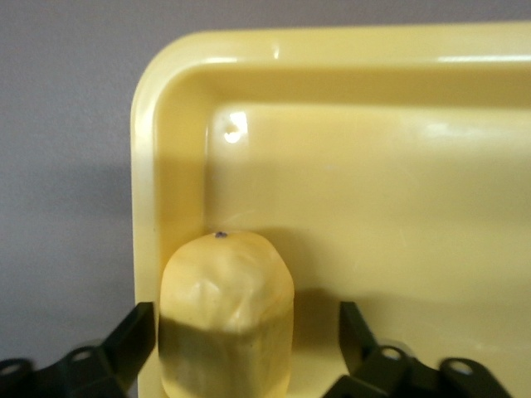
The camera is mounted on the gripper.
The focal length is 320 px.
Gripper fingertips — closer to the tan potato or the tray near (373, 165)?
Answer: Pretty sure it's the tan potato.
